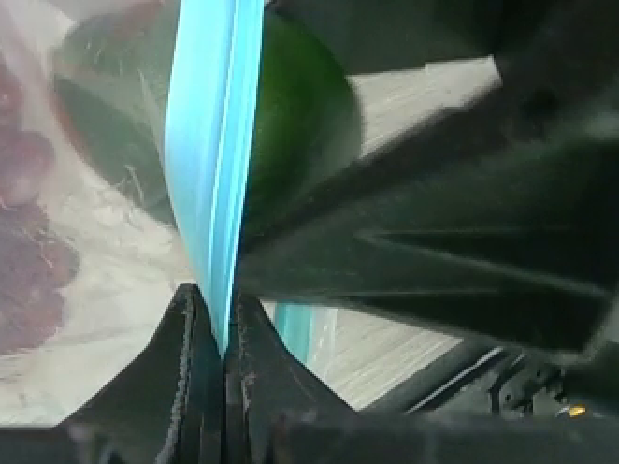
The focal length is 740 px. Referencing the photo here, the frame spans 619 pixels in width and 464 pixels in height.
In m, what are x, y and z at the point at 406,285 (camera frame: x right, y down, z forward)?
(0.021, 0.012, 0.164)

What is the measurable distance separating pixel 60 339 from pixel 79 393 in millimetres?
34

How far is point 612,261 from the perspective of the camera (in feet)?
0.461

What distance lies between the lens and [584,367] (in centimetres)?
63.3

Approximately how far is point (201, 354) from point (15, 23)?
250mm

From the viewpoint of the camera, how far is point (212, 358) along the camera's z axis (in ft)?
0.361

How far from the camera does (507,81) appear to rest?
12.3 cm

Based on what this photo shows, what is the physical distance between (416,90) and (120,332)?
0.243 meters

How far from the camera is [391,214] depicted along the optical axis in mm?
146

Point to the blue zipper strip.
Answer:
[219,57]

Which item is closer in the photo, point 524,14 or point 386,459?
point 386,459

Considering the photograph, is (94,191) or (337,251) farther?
(94,191)

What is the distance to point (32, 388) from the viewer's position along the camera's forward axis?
1.131 feet

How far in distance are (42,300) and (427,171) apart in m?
0.247

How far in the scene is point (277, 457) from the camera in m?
0.040

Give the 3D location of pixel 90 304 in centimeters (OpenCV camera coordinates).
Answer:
(-10.6, 3.5, 34.9)

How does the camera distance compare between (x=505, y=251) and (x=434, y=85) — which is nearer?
(x=505, y=251)

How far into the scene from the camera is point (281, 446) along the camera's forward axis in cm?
4.0
